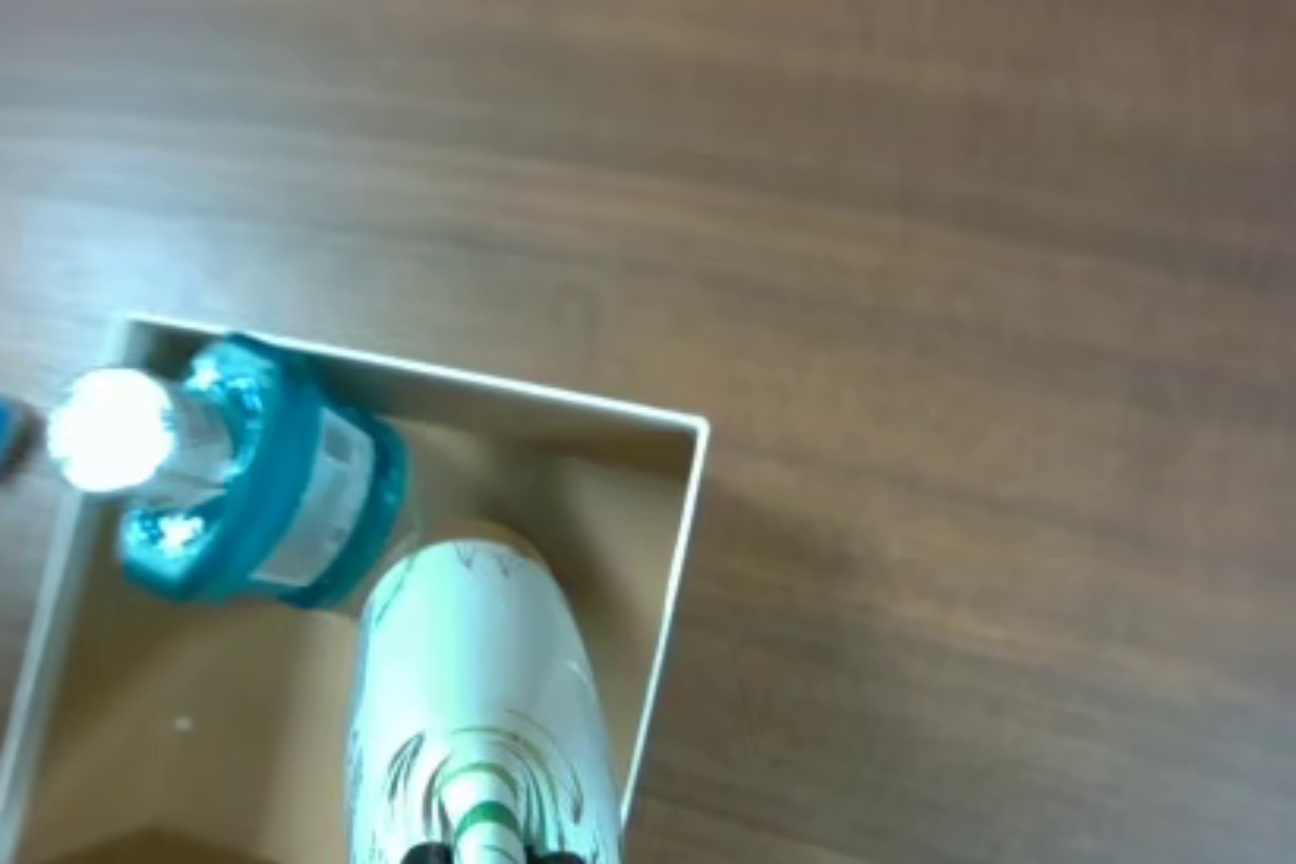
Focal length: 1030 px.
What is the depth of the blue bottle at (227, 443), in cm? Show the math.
Real size: about 7.5 cm
Opposite edges: (219, 599), (233, 335)
Size in pixels = sqrt((233 - 219)^2 + (599 - 335)^2) = 264 px
Depth = focal length * real size / size in pixels = 1030 * 7.5 / 264 = 29.3 cm
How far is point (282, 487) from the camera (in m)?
0.293
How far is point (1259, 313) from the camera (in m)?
0.366
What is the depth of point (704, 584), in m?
0.385
